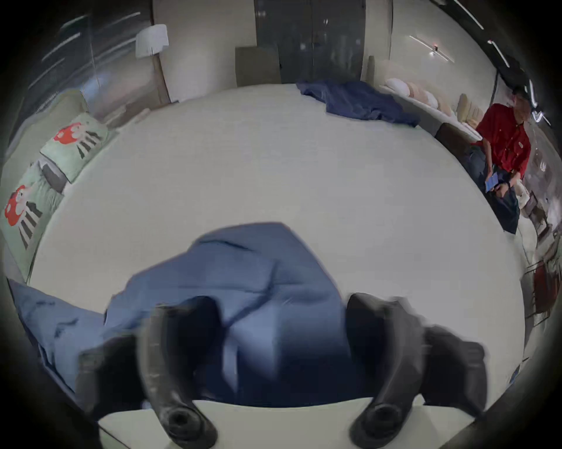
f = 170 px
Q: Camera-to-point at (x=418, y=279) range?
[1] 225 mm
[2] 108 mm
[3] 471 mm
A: 2
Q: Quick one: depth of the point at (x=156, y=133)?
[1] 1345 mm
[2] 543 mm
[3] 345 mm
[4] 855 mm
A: 3
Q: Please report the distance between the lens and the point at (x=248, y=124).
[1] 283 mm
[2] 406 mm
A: 1
